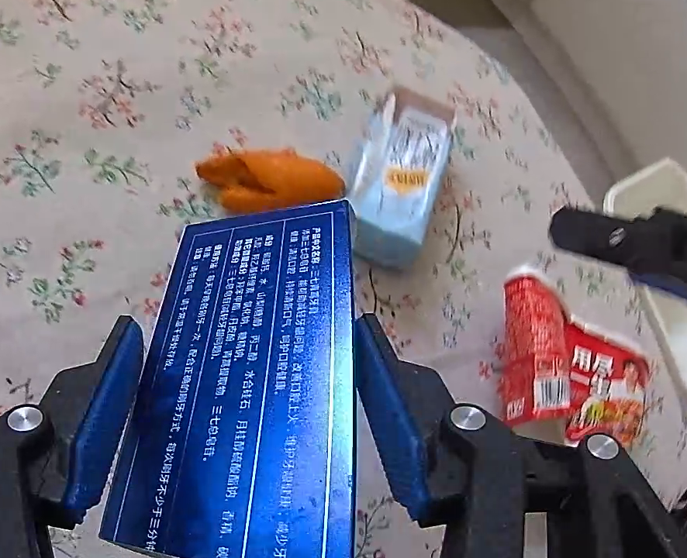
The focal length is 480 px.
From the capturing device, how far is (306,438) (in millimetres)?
89

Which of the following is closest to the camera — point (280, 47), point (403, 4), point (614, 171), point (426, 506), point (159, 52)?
point (426, 506)

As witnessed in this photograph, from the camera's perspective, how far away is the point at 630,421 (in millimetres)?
254

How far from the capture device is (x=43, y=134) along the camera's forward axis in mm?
246

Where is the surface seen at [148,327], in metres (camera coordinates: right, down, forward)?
(-0.100, 0.027, 0.233)

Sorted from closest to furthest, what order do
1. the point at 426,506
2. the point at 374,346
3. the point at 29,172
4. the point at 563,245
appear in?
the point at 426,506, the point at 374,346, the point at 563,245, the point at 29,172

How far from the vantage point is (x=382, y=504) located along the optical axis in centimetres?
23.9

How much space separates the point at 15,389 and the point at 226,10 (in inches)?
12.28

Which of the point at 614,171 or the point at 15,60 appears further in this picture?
the point at 614,171

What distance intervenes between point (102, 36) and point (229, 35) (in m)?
0.097

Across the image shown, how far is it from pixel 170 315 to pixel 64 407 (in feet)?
0.161

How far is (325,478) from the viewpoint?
0.083m

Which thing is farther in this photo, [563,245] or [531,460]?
[563,245]

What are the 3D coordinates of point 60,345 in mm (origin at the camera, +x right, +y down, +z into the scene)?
(-142, 38, 213)

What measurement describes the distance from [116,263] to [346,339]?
0.600 feet

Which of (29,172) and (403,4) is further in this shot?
(403,4)

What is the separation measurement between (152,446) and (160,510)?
0.016 meters

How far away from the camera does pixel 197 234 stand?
14.3 cm

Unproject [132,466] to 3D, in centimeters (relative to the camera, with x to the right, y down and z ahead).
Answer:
(-4.2, 4.1, 8.9)

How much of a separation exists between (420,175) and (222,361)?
211 mm

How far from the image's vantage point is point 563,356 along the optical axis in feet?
0.780

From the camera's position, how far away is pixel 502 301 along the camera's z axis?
310 millimetres

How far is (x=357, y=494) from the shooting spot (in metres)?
0.237
